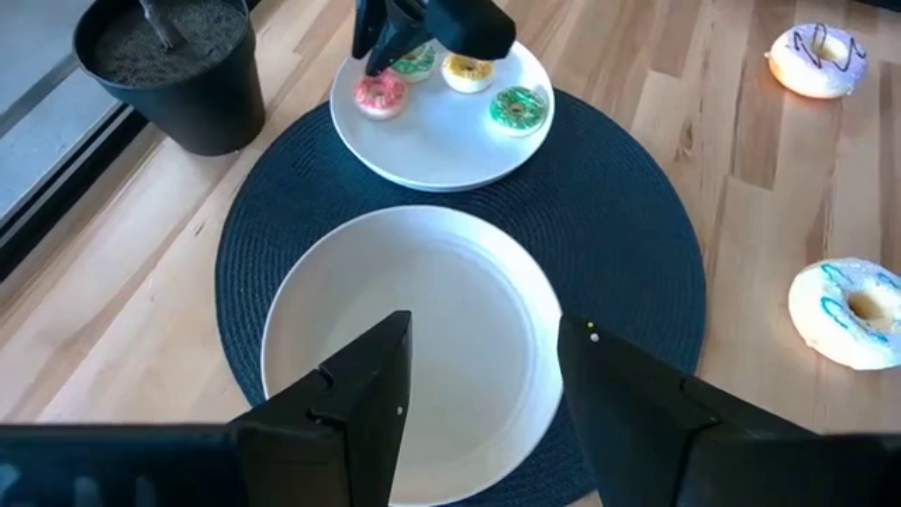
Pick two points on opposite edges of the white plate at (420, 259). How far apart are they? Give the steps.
Real span ≈ 19.7 cm
Edges: (311, 249), (535, 443)
Apparent span = √((535 − 311)² + (443 − 249)²) = 296 px
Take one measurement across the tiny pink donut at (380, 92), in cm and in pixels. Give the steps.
Real span ≈ 4.5 cm
Edges: (356, 101), (406, 90)
Apparent span = √((406 − 356)² + (101 − 90)²) = 51 px
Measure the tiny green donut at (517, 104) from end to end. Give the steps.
Real span ≈ 4.7 cm
Edges: (497, 95), (538, 126)
Apparent span = √((538 − 497)² + (126 − 95)²) = 51 px
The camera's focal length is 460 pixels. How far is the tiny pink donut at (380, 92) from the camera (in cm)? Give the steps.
Depth = focal length × real span / apparent span = 460 × 4.5 / 51 = 40.6 cm
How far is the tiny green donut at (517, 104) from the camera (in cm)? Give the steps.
Depth = focal length × real span / apparent span = 460 × 4.7 / 51 = 42.4 cm
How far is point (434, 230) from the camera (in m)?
0.345
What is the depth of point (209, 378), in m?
0.312
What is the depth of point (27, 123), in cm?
143.2
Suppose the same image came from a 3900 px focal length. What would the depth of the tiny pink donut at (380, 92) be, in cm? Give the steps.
Depth = focal length × real span / apparent span = 3900 × 4.5 / 51 = 344.1 cm
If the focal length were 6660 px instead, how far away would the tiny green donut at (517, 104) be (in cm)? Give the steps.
Depth = focal length × real span / apparent span = 6660 × 4.7 / 51 = 613.8 cm
